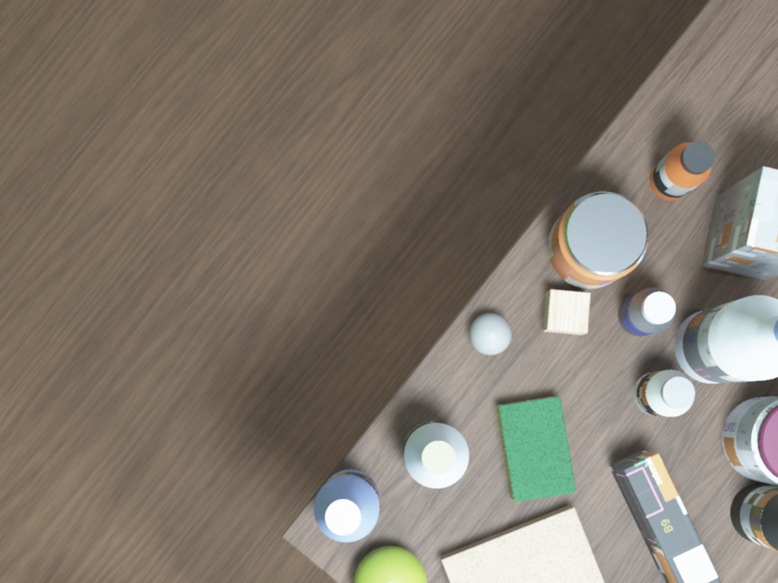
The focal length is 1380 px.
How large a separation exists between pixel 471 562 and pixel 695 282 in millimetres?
369

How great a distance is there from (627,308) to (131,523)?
996 millimetres

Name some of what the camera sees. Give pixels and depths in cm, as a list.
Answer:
- jar (598,240): 130.5 cm
- bottle (347,505): 117.4 cm

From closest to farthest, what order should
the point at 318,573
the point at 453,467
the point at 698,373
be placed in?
the point at 453,467, the point at 698,373, the point at 318,573

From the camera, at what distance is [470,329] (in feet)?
4.568

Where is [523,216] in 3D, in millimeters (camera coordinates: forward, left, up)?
(2103, -206, 114)

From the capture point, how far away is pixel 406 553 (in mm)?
1353

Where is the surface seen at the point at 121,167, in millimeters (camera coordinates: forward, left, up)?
(2109, 410, 190)

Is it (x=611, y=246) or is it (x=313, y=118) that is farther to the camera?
(x=313, y=118)

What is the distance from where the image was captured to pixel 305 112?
6.943ft

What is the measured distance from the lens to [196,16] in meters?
2.129

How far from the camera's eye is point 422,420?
4.627 ft

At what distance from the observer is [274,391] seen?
81.90 inches

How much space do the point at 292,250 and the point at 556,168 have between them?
1.388ft

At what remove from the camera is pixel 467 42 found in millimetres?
2126

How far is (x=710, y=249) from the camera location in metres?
1.397

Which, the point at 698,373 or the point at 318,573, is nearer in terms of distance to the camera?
the point at 698,373

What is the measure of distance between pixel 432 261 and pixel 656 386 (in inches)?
31.85
